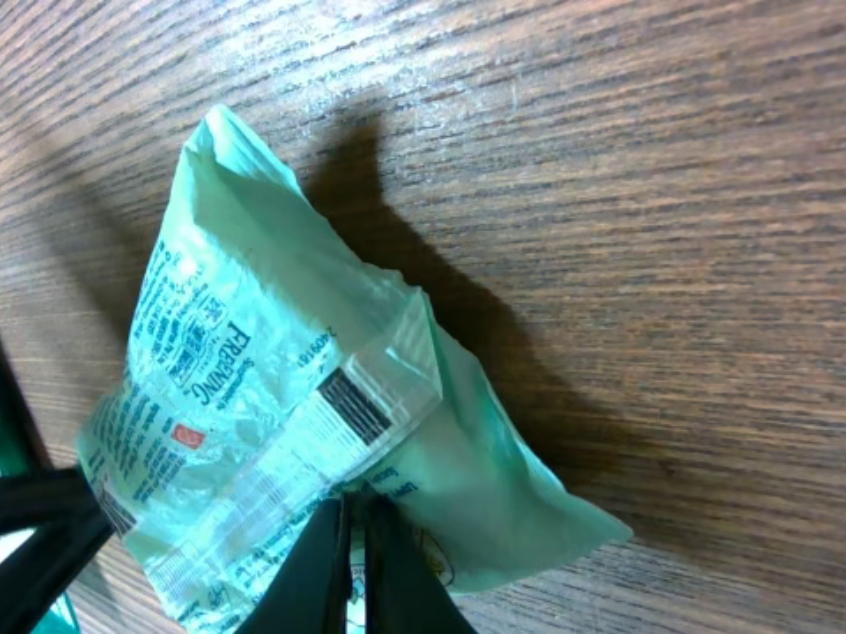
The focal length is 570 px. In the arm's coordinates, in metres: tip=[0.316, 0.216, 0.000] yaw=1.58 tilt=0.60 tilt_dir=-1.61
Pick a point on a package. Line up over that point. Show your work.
Package: pixel (304, 393)
Spot straight below the gripper: (406, 474)
Error right in the picture ≈ -0.007 m
Error up in the picture ≈ 0.025 m
Picture right, in the arm's axes = (cos(yaw), sin(yaw)) = (cos(1.58), sin(1.58)) = (-0.009, 1.000)
Picture up, in the arm's axes = (-sin(yaw), cos(yaw)) = (-1.000, -0.009)
Move = error right × picture right + error up × picture up = -0.007 × (-0.009, 1.000) + 0.025 × (-1.000, -0.009) = (-0.025, -0.007) m
New position = tip + move = (0.316, 0.216) + (-0.025, -0.007) = (0.291, 0.209) m
Length of the move = √((-0.025)² + (-0.007)²) = 0.026 m
Lined up before moving (within 0.02 m)? 0.026 ≥ 0.02, so no
